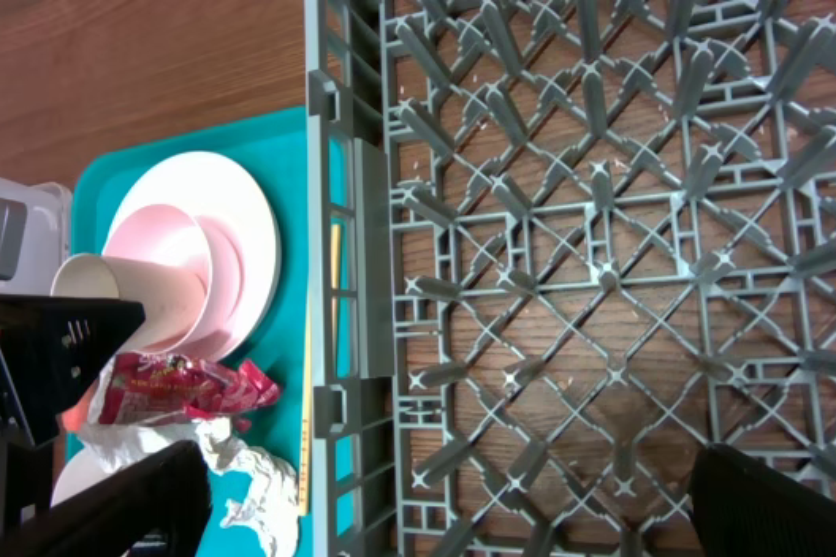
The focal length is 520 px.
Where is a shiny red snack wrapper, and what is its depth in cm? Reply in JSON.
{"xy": [167, 388], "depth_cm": 39.6}
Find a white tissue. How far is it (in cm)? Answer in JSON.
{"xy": [122, 443], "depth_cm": 37.6}
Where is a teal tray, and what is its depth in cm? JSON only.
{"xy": [262, 141], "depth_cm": 44.1}
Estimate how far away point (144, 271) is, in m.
0.357
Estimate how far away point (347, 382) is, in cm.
31.0
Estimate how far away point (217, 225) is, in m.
0.436
